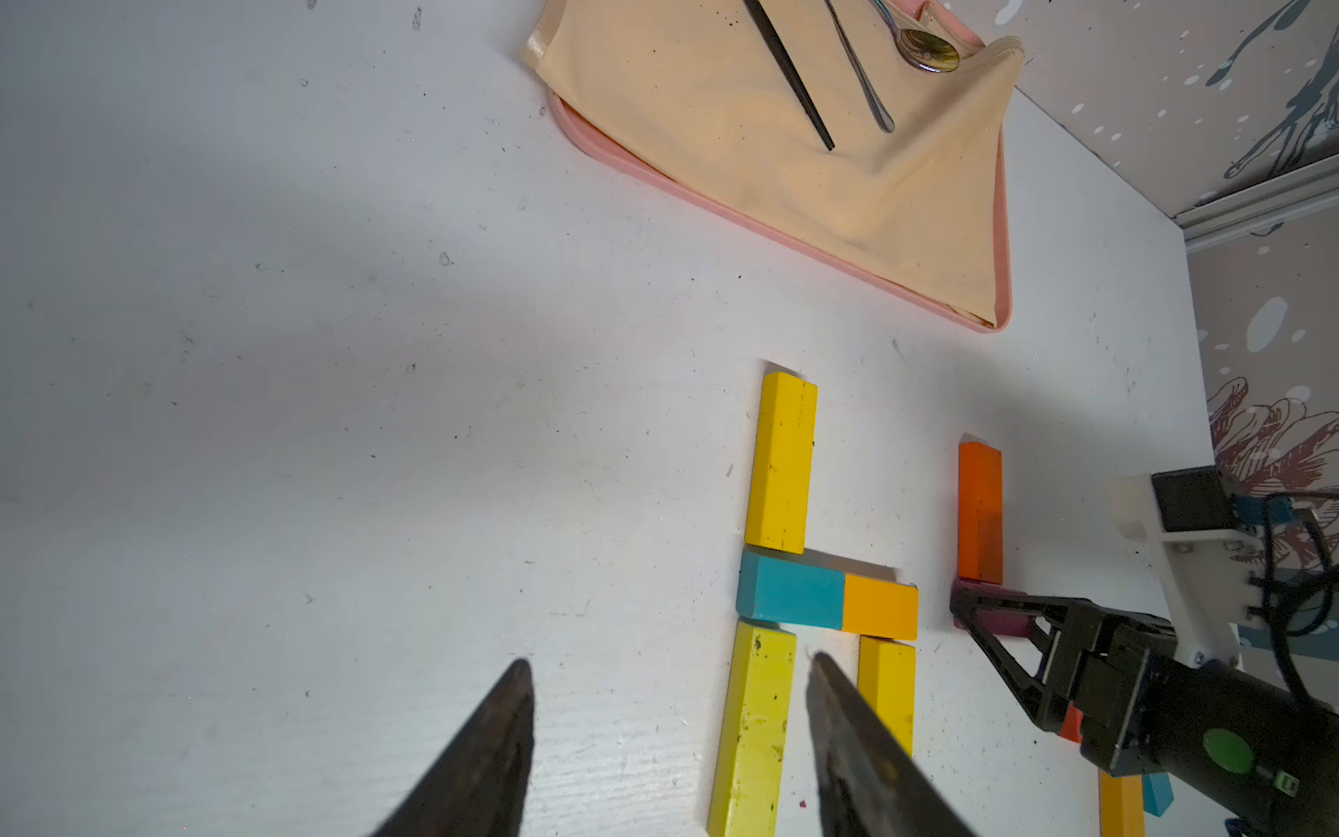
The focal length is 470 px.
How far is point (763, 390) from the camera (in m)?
0.269
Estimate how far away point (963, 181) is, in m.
0.379
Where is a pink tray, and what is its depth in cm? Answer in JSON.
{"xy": [588, 137], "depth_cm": 23.5}
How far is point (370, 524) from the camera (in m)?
0.180
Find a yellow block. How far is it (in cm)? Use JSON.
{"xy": [746, 792], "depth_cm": 21.6}
